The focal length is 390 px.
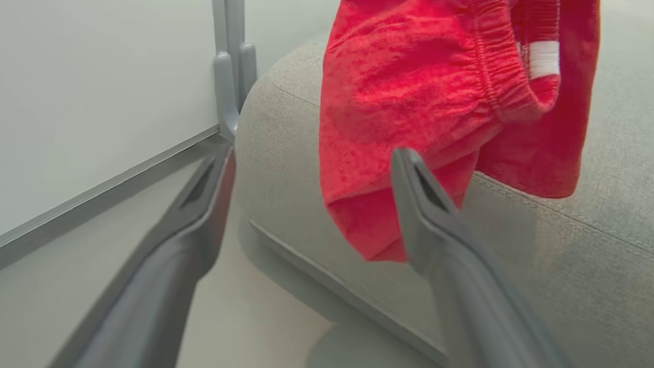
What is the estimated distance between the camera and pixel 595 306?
0.342 metres

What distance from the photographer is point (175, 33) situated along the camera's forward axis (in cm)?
62.0

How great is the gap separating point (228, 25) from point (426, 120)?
635 mm

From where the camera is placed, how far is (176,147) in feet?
2.450

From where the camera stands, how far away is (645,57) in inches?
21.84

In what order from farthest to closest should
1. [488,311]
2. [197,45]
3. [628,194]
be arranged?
[197,45] > [628,194] > [488,311]

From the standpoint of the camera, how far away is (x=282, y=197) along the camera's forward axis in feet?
1.616

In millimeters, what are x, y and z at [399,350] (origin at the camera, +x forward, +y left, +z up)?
(582, -103, -233)

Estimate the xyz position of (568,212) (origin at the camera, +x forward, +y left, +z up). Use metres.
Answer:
(0.344, -0.206, -0.023)

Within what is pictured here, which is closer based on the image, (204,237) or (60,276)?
(204,237)

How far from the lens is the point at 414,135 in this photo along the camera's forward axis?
192mm

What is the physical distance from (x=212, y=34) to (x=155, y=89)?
0.491 feet

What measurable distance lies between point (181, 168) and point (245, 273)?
0.300 meters

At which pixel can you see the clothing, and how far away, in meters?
(428,47), 0.185 meters

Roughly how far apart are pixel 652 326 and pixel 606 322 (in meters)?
0.032

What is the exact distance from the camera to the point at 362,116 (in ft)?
0.683

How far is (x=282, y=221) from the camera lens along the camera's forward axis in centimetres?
52.0

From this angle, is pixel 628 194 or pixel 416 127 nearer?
pixel 416 127

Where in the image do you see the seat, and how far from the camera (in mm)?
(627, 223), 333 mm
